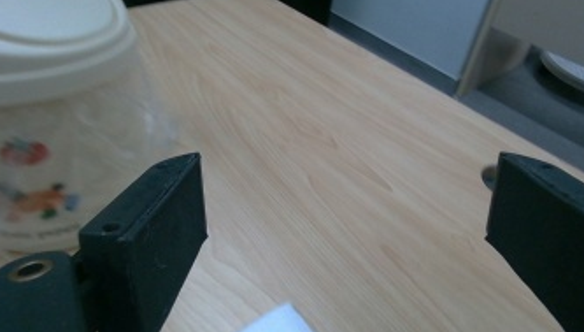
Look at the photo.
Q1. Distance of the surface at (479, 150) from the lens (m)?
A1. 0.397 m

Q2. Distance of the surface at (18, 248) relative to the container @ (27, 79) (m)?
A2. 0.125 m

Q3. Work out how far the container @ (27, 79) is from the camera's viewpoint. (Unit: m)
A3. 0.190 m

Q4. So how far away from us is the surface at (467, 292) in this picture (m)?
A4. 0.275 m

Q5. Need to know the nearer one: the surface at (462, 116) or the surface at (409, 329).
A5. The surface at (409, 329)

